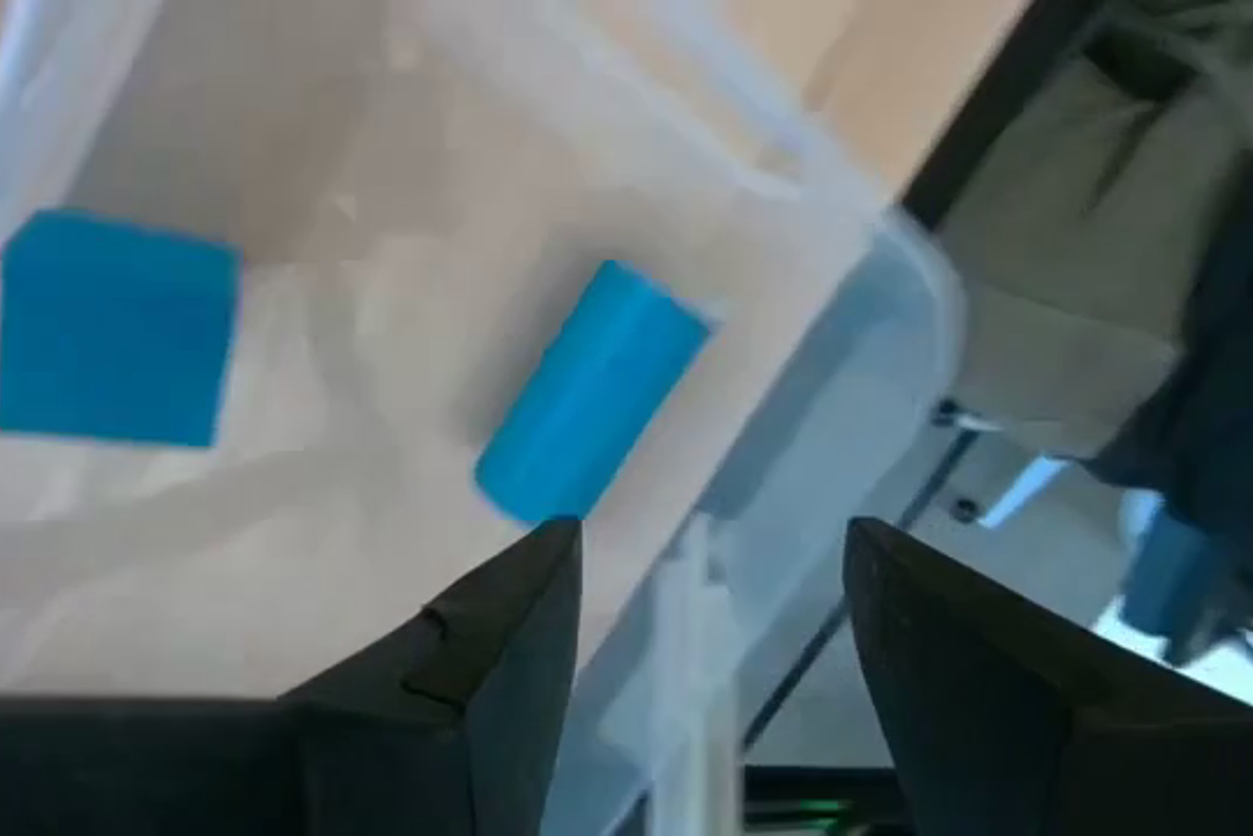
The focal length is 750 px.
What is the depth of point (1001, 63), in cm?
22.8
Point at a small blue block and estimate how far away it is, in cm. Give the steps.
Position in the image: (119, 289)
Edges: (106, 437), (125, 224)
Apparent span = √((125 − 106)² + (437 − 224)²) = 214 px
Real span ≈ 3.5 cm
Distance from the camera = focal length × real span / apparent span = 750 × 3.5 / 214 = 12.3 cm
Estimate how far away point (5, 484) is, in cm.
15.6
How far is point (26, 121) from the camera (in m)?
0.130
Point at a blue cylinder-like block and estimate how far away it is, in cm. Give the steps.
Position in the image: (618, 356)
Edges: (513, 514), (663, 288)
Apparent span = √((663 − 513)² + (514 − 288)²) = 271 px
Real span ≈ 6.5 cm
Distance from the camera = focal length × real span / apparent span = 750 × 6.5 / 271 = 18.0 cm
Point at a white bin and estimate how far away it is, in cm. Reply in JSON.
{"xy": [432, 149], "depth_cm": 16.4}
